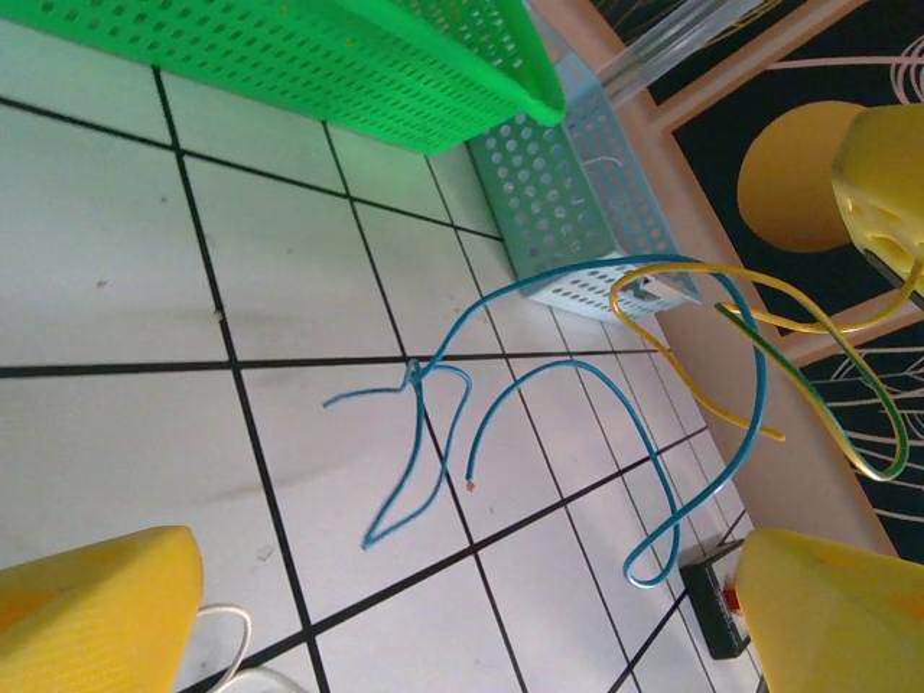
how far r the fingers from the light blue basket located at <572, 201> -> approx. 355 mm
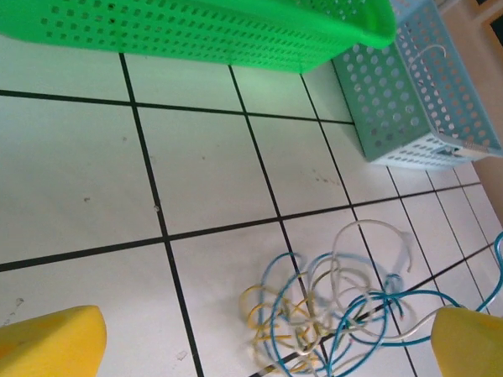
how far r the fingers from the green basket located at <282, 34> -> approx. 237 mm
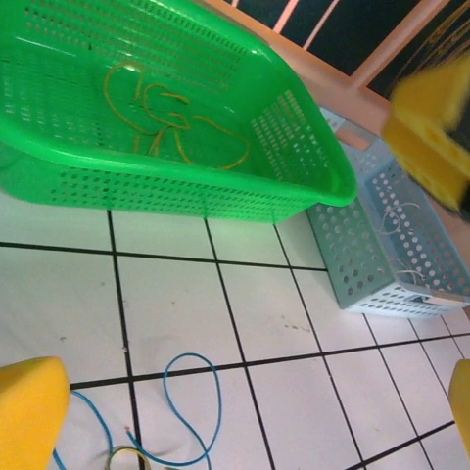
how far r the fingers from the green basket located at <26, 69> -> approx. 387 mm
